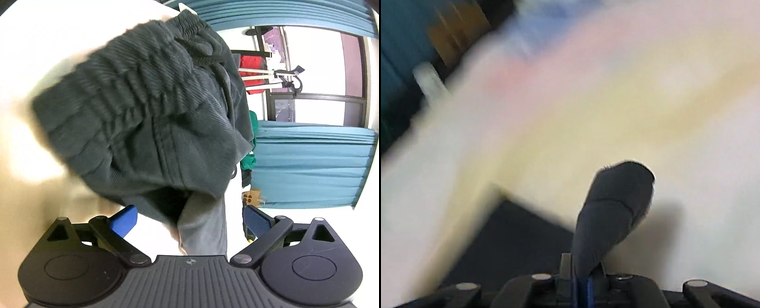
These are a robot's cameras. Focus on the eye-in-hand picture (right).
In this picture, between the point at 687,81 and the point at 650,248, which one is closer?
the point at 650,248

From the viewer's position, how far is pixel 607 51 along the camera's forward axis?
412 mm

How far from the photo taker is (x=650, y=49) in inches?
13.91

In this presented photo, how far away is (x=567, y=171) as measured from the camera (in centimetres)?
29.1

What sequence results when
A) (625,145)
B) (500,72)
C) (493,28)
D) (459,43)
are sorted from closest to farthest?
(625,145), (500,72), (493,28), (459,43)

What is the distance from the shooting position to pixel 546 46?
560 mm

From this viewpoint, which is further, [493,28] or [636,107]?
[493,28]

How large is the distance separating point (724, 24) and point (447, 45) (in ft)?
4.786

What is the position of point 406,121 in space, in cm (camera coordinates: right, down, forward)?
(-61.1, -12.9, 118.3)

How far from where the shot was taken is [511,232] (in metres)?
0.273

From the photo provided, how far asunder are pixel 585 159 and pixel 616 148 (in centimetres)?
2.9

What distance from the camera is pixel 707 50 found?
0.290 meters

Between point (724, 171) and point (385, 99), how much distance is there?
1697 mm

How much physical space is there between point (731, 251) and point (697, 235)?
24mm

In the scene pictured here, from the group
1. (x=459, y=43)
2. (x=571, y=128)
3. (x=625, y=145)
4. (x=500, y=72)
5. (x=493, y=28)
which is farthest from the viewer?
(x=459, y=43)

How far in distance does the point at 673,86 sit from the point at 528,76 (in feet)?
0.885

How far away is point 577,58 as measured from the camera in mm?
447

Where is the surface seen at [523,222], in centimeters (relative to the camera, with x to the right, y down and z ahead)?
(-3.9, 5.5, 27.5)

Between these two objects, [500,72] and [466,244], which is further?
[500,72]

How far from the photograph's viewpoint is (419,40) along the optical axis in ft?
5.307

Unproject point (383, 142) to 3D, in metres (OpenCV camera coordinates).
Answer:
(-0.689, -0.053, 1.142)

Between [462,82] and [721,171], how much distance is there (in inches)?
23.22

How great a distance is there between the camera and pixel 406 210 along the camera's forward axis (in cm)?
41.9
